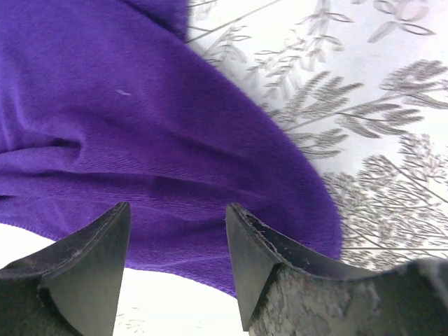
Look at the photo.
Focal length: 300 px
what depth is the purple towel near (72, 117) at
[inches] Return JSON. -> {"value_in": 7.5}
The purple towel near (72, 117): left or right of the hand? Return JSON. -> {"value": "left"}
